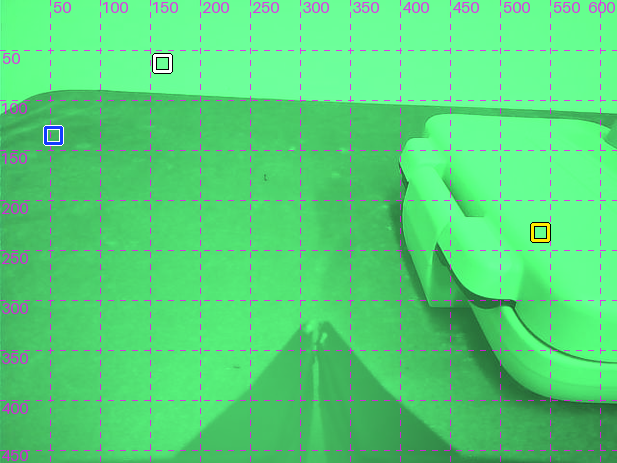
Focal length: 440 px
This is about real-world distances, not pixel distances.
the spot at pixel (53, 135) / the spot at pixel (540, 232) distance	521 millimetres
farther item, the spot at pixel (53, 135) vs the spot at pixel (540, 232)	the spot at pixel (53, 135)
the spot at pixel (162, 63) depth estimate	645 millimetres
